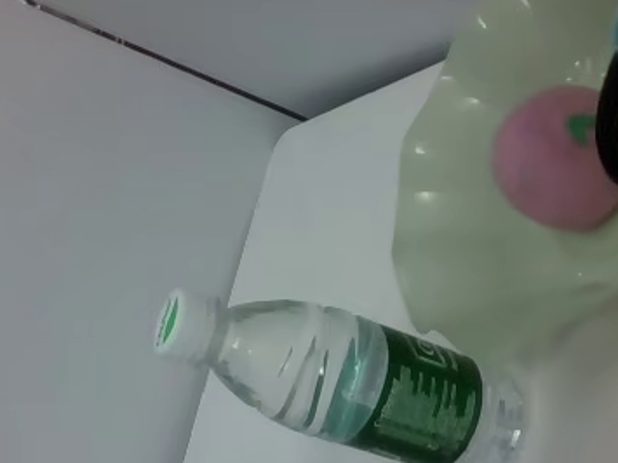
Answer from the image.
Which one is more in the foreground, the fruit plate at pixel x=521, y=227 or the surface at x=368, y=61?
the fruit plate at pixel x=521, y=227

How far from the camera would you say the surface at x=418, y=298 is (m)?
roughly 0.52 m

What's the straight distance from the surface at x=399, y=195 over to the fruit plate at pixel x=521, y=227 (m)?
roughly 0.07 m

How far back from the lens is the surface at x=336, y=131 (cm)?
roughly 82 cm

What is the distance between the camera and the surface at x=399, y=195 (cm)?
roughly 56 cm

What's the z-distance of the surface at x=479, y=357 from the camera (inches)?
roughly 18 in

